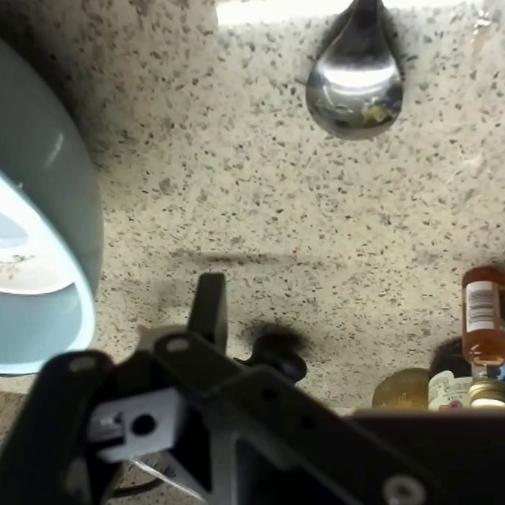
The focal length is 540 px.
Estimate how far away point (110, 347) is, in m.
0.467
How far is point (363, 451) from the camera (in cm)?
7.7
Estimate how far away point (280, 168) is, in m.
0.271
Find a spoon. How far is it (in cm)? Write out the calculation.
Pixel: (354, 82)
Edge pixels: (312, 69), (391, 52)
Size in the image = sqrt((391 - 312)**2 + (69 - 52)**2) = 81 px
Actual size ~ 3.1 cm
Distance from the camera = focal length * actual size / size in the image = 540 * 3.1 / 81 = 20.7 cm
